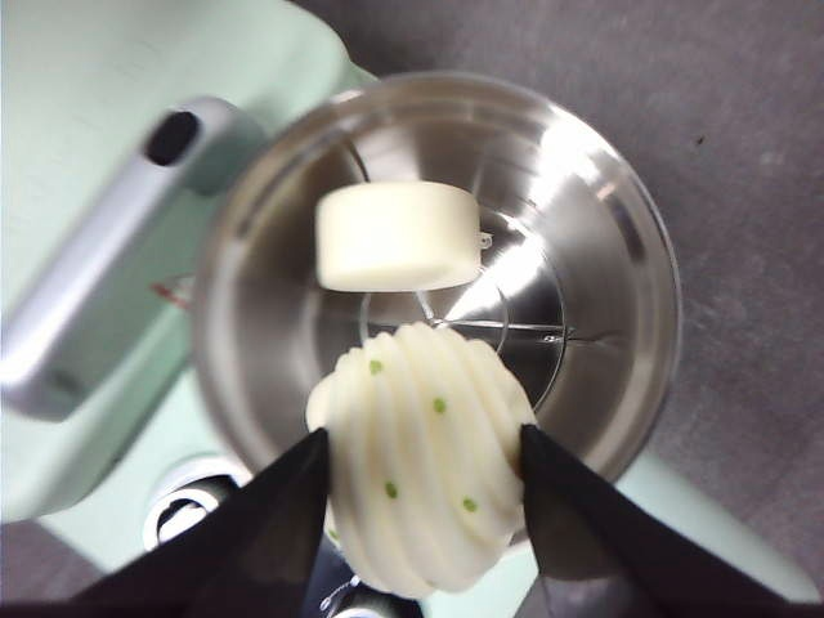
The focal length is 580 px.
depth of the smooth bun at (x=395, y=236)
20.1 centimeters
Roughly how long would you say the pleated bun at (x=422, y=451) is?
5.4 centimeters
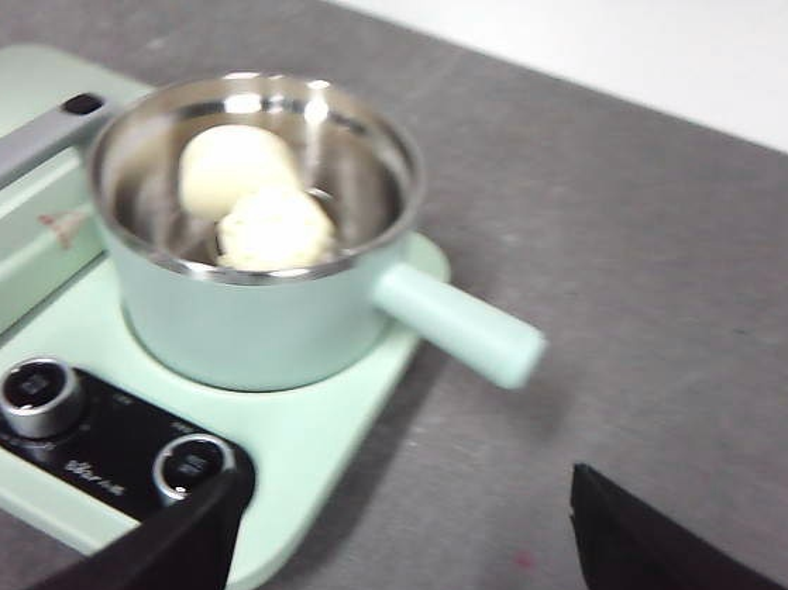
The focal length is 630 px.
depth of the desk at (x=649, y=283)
50.7 centimeters
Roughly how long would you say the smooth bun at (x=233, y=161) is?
6.1 centimeters
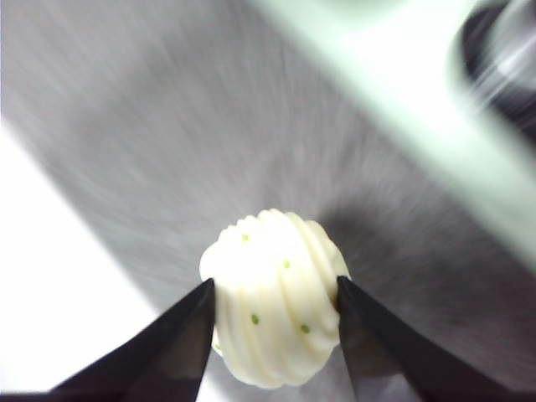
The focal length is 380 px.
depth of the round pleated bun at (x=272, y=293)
11.0 centimeters
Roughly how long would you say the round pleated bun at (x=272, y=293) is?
5.6 centimeters
